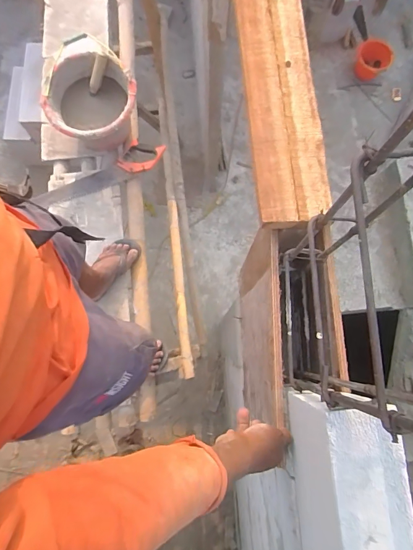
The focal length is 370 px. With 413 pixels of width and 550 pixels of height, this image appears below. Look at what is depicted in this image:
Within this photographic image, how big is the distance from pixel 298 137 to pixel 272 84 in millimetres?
102

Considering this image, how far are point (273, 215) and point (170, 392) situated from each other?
232.1 centimetres

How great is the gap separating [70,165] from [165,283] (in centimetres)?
143.8

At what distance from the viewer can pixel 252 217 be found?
2.788 metres

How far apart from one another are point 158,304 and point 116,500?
7.591 feet

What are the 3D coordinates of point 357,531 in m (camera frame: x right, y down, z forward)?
(0.148, 0.251, 0.365)

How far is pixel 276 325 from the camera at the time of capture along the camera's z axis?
1.908 feet

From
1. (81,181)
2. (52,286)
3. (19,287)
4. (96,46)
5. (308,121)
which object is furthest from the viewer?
(81,181)

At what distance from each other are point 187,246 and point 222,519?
1781mm

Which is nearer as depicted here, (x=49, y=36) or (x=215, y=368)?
(x=49, y=36)

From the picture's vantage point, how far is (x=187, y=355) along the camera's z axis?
4.338 ft

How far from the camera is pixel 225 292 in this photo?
2.736 m

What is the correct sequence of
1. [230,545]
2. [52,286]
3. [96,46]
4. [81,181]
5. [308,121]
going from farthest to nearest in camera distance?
[230,545], [81,181], [96,46], [308,121], [52,286]

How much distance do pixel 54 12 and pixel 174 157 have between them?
2.401 feet

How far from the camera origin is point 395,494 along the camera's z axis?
371 mm

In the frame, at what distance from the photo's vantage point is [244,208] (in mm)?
2811

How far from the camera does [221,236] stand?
2.832 meters

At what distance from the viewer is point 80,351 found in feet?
1.459

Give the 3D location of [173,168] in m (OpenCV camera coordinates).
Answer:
(-0.165, -0.532, 1.864)

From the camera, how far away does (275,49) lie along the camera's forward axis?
24.53 inches

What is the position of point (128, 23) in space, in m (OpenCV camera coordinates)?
(-0.288, -0.924, 1.374)

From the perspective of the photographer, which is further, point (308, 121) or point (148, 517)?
point (308, 121)

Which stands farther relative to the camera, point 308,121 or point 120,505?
point 308,121
